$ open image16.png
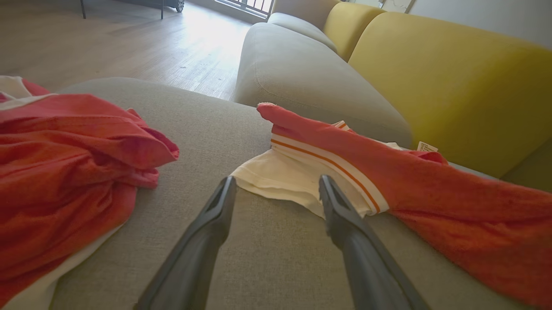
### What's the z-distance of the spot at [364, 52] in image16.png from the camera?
117.8 centimetres

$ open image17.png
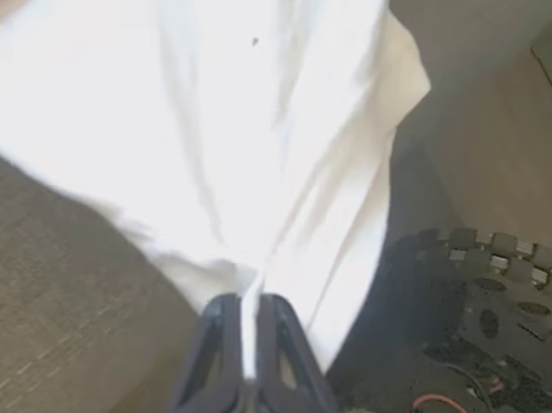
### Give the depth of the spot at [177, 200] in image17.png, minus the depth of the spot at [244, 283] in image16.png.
-2.9 centimetres

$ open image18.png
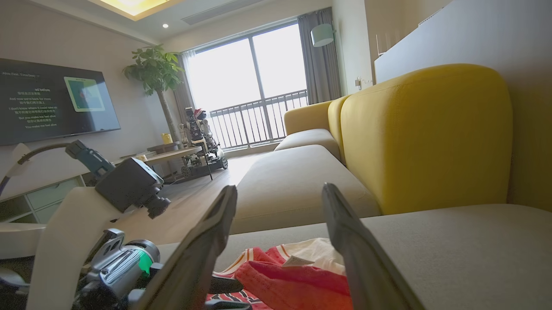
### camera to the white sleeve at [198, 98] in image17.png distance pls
13.4 centimetres

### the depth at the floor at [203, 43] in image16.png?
160.6 centimetres

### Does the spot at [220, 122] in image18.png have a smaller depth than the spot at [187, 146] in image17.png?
nope

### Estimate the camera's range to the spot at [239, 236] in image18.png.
51.9 centimetres

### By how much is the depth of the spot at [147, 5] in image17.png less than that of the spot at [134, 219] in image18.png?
161.9 centimetres

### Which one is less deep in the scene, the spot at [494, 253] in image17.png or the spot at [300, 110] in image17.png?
the spot at [300, 110] in image17.png

